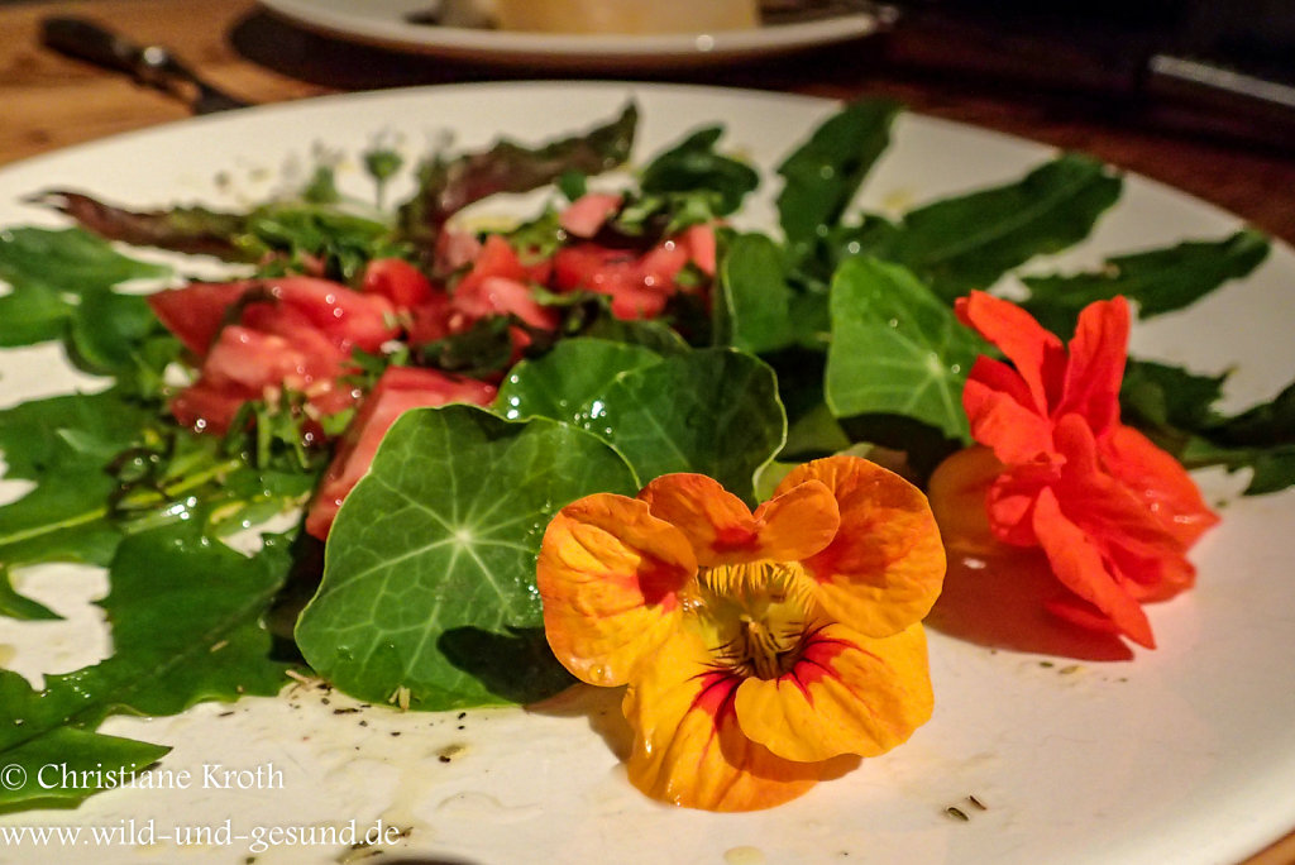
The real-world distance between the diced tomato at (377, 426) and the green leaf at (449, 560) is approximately 0.03 m.
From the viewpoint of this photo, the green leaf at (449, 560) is 0.19 m away.
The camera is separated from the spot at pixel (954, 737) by 0.18 m.
